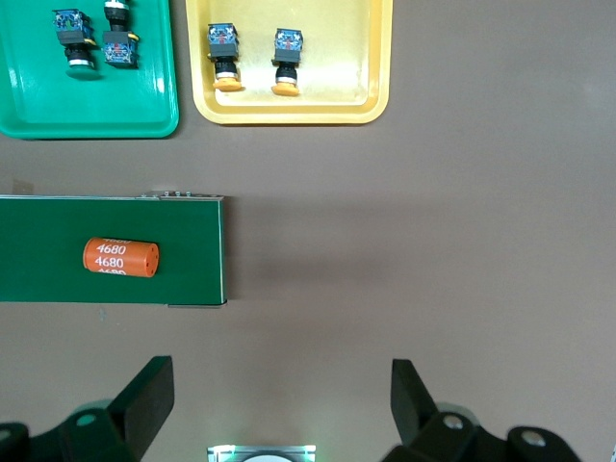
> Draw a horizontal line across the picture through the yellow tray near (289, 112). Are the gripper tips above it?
No.
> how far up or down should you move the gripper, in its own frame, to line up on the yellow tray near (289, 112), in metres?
0.187 metres up.
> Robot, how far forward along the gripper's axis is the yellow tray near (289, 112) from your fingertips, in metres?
0.385 metres forward.
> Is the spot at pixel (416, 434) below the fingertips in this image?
Yes.
